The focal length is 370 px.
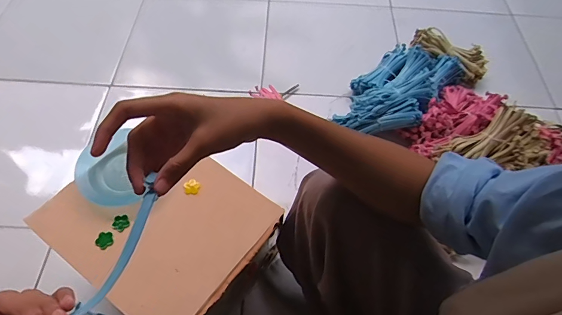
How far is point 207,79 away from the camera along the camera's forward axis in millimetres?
2227

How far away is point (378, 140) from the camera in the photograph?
36.4cm

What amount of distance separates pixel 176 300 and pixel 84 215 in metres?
0.182

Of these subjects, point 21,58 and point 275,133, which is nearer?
point 275,133

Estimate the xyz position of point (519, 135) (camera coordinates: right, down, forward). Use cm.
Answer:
(44.7, -4.2, 68.8)

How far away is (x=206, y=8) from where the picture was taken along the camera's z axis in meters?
1.890

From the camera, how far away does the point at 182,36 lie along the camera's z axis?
204.4 cm

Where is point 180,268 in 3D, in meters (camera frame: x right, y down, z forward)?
(-0.135, 0.150, 0.495)

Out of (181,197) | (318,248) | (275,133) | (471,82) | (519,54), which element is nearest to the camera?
(275,133)

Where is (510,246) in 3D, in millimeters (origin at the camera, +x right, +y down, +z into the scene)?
(167, 65, 267)

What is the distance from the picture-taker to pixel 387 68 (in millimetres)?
942

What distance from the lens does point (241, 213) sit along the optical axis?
0.534 meters

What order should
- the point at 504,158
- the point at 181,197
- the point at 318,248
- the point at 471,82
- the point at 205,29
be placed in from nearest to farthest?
the point at 318,248, the point at 181,197, the point at 504,158, the point at 471,82, the point at 205,29

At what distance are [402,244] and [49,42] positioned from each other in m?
1.228

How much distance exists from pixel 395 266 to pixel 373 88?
55.9 centimetres

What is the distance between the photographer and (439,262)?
0.410 meters

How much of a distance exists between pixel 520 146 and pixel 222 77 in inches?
70.50

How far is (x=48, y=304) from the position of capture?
0.808 ft

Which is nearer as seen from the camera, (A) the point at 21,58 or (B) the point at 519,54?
(A) the point at 21,58

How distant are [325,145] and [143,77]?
6.914 feet

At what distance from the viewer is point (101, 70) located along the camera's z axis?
1.252 m

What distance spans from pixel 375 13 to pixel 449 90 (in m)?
0.403

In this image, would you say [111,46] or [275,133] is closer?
[275,133]
